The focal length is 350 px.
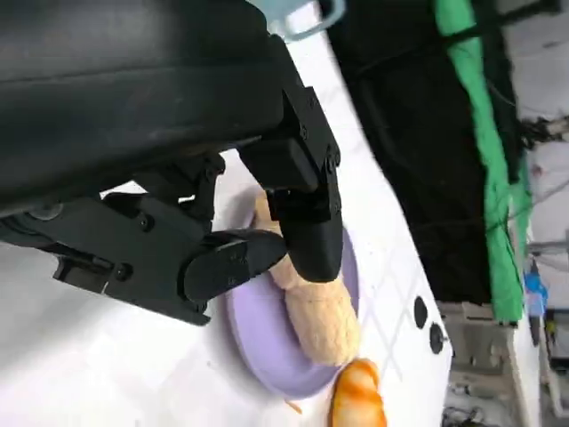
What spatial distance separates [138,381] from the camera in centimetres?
22.5

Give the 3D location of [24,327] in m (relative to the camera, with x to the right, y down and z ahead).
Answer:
(-0.140, 0.060, 0.183)

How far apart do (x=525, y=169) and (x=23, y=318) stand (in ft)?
4.917

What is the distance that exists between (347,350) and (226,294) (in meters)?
0.124

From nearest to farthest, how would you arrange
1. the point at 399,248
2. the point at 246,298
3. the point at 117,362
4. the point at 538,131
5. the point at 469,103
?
1. the point at 117,362
2. the point at 246,298
3. the point at 399,248
4. the point at 469,103
5. the point at 538,131

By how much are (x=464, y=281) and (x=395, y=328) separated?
1.685ft

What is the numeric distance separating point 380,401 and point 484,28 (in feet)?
2.540

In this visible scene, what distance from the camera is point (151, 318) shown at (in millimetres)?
238

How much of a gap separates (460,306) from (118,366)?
983 mm

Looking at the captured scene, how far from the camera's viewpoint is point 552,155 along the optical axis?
1.471 metres

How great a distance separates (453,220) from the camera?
882 mm

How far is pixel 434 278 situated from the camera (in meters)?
0.980

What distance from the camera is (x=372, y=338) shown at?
471 millimetres

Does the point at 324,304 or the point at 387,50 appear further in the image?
the point at 387,50

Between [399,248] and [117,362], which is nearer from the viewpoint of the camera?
[117,362]

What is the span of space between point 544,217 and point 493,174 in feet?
3.379

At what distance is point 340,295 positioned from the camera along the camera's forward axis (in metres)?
0.315

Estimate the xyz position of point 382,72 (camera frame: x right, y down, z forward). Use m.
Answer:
(0.225, -0.343, 0.837)

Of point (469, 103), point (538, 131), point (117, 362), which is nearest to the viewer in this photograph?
point (117, 362)

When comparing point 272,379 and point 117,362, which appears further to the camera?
point 272,379

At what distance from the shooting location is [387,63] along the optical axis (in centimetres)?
81.9

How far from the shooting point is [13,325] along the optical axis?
7.10 inches

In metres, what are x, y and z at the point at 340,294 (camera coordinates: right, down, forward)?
(0.046, 0.071, 0.315)
